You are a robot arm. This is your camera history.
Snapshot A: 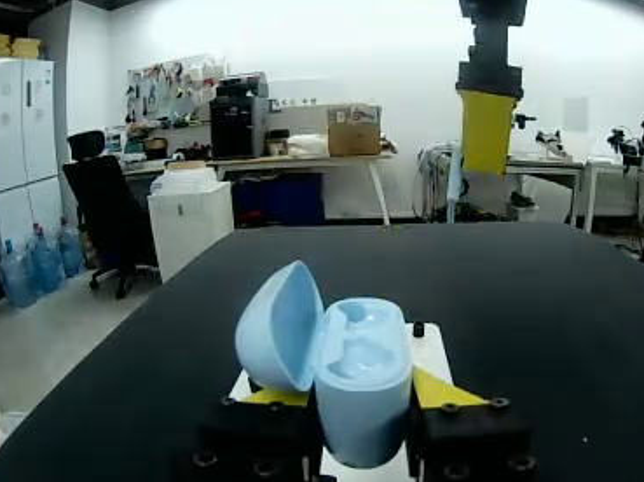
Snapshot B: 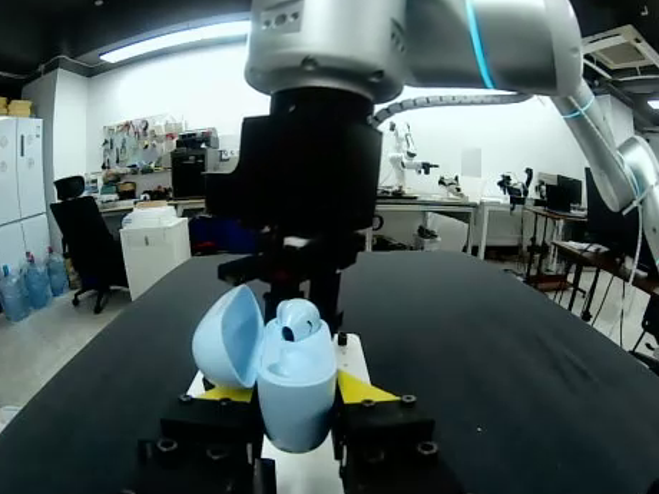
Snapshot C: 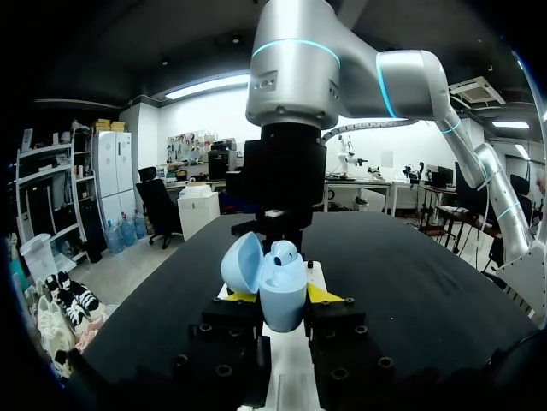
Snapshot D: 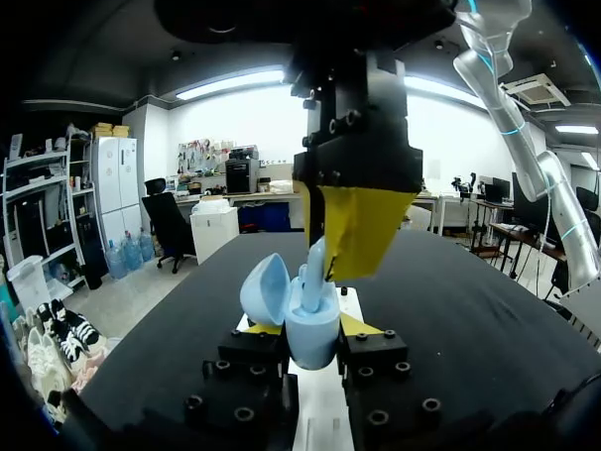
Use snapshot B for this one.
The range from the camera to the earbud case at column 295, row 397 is 0.08 m.
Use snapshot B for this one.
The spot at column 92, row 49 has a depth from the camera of 2.02 m.
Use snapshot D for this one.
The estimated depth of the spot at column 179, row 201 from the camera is 2.66 m.
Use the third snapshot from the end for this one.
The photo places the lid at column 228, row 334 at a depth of 0.08 m.
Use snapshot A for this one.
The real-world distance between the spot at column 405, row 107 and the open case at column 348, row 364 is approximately 3.00 m.
